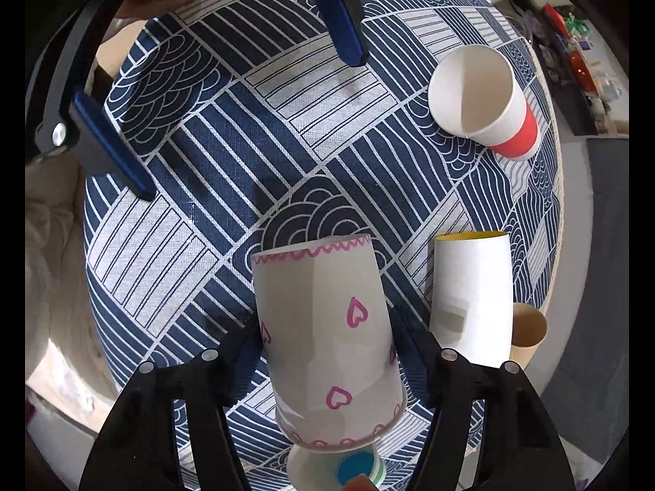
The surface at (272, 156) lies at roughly 118 mm from the camera.
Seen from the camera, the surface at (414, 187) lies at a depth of 145 mm.
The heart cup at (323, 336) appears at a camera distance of 80 mm.
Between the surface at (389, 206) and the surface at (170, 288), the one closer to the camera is the surface at (170, 288).
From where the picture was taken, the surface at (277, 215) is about 124 mm away.
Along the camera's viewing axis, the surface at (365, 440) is 77 mm out.
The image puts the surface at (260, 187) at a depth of 119 mm.
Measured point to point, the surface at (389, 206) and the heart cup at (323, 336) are 95 mm apart.
